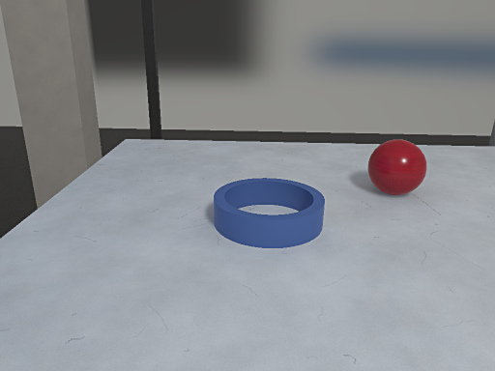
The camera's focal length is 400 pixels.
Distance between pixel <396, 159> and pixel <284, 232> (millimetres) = 153
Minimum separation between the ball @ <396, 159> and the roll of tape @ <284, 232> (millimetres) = 78
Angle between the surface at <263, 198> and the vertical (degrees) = 0
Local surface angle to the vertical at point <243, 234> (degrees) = 0
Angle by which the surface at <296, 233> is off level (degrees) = 90
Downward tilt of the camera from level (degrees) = 20
